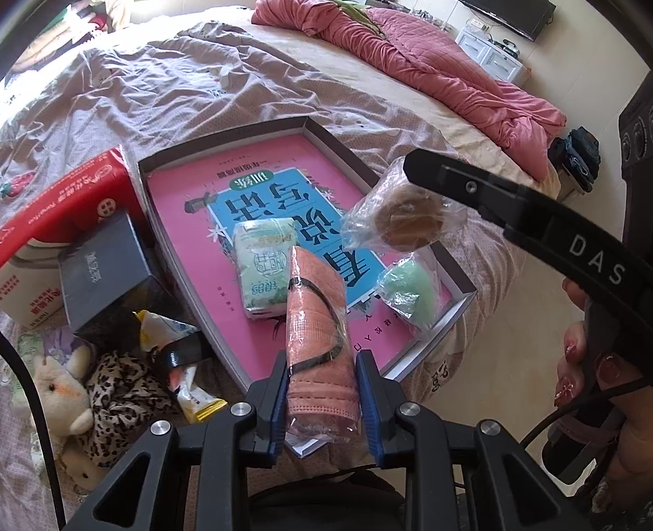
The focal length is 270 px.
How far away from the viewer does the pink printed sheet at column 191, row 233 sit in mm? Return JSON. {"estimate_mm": 222}
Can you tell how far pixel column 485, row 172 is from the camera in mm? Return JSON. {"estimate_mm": 93}
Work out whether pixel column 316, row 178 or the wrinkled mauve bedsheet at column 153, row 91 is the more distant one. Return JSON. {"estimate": "wrinkled mauve bedsheet at column 153, row 91"}
